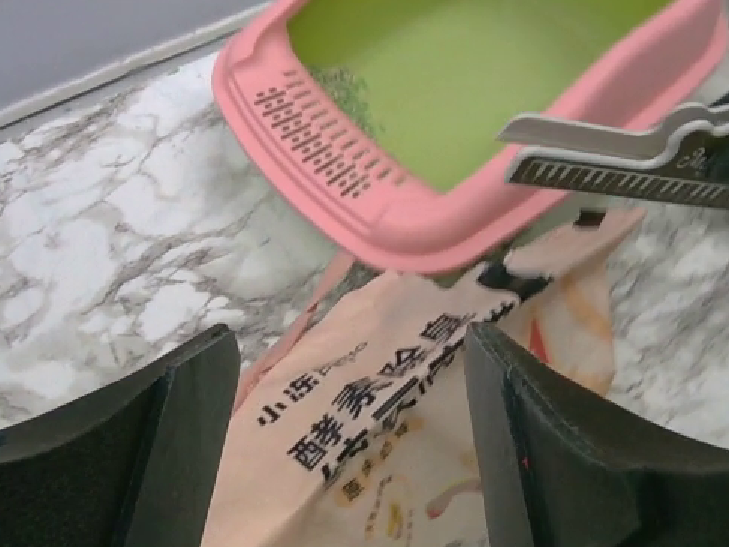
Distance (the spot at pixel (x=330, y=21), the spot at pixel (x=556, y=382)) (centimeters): 48.3
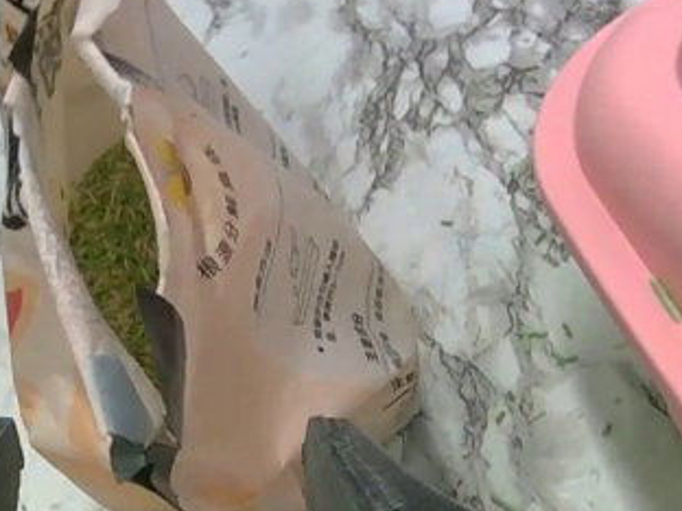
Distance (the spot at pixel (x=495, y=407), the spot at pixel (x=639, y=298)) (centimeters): 9.6
